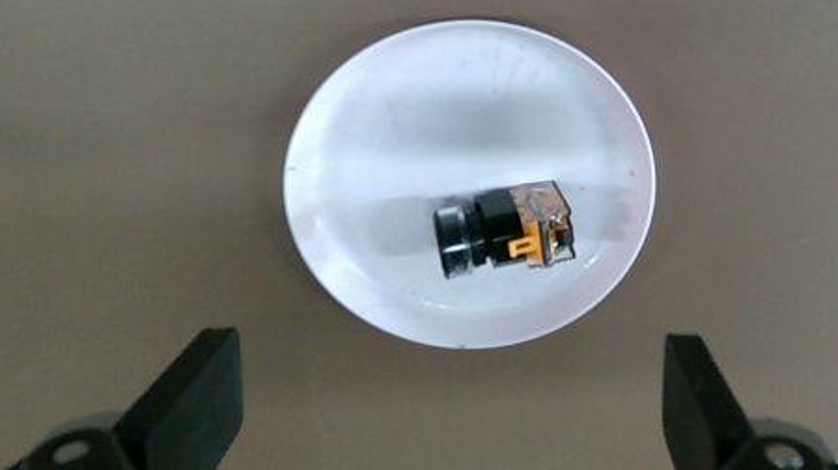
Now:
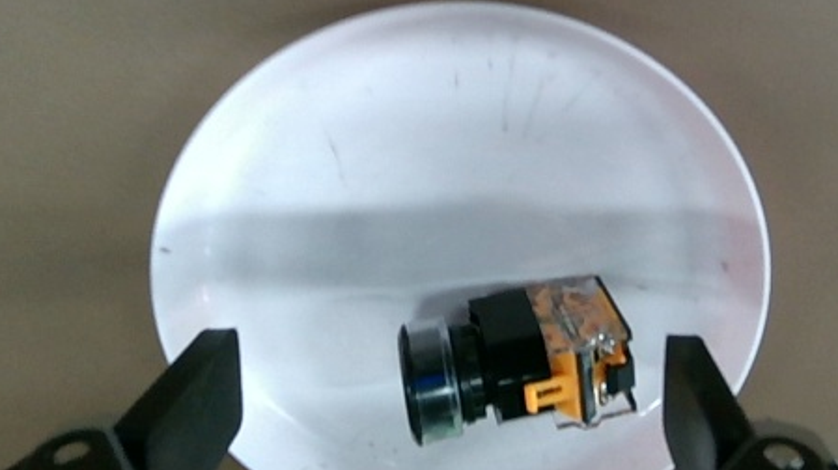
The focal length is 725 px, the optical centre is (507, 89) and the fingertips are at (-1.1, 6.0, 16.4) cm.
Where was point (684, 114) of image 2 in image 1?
[604, 84]
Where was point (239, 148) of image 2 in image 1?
[333, 107]
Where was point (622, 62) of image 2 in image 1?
[564, 52]
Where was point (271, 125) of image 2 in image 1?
[351, 92]
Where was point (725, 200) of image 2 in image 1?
[631, 134]
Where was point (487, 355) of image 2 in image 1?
[486, 225]
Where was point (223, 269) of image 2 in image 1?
[324, 180]
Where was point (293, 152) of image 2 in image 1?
[365, 108]
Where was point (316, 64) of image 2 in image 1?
[379, 56]
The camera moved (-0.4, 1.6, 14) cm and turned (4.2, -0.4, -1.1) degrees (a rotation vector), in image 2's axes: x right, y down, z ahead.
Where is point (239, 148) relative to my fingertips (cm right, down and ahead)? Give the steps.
Same point in image 1: (333, 107)
Lens distortion: small
Corrected for the turn = (333, 107) rotated by (-4.2, 0.4, 1.1) degrees = (337, 157)
Shift in x = 337 - 239 = 98 px
Pixels from centre = 337 - 507 = -170 px
Depth = (focal length × move right - pixels from centre × move ahead) / shift = (725 × (-0.4) - (-170) × 14) / 98 = (-290 - (-2380)) / 98 = 2090 / 98 = 21.3 cm
Right of the camera = (x - centre x) × depth / focal length = (239 - 507) × 21.3 / 725 = -7.9 cm
Down from the camera = (y - centre y) × depth / focal length = (148 - 89) × 21.3 / 725 = 1.7 cm
From the fingertips = (right, down, depth) - fingertips = (-7.9, 1.7, 21.3) - (-1.1, 6.0, 16.4) = (-6.8, -4.3, 4.9) cm
Between the fingers? no
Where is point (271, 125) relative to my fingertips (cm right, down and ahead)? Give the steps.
Same point in image 1: (351, 92)
Lens distortion: small
Corrected for the turn = (351, 92) rotated by (-4.2, 0.4, 1.1) degrees = (355, 142)
Shift in x = 355 - 271 = 84 px
Pixels from centre = 355 - 507 = -152 px
Depth = (focal length × move right - pixels from centre × move ahead) / shift = (725 × (-0.4) - (-152) × 14) / 84 = (-290 - (-2128)) / 84 = 1838 / 84 = 21.9 cm
Right of the camera = (x - centre x) × depth / focal length = (271 - 507) × 21.9 / 725 = -7.1 cm
Down from the camera = (y - centre y) × depth / focal length = (125 - 89) × 21.9 / 725 = 1.1 cm
From the fingertips = (right, down, depth) - fingertips = (-7.1, 1.1, 21.9) - (-1.1, 6.0, 16.4) = (-6.0, -4.9, 5.5) cm
Between the fingers? no
